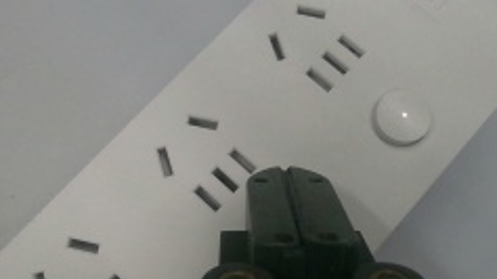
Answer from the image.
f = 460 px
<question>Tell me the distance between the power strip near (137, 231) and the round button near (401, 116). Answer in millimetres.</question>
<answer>72 millimetres</answer>
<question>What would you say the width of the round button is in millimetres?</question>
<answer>13 millimetres</answer>
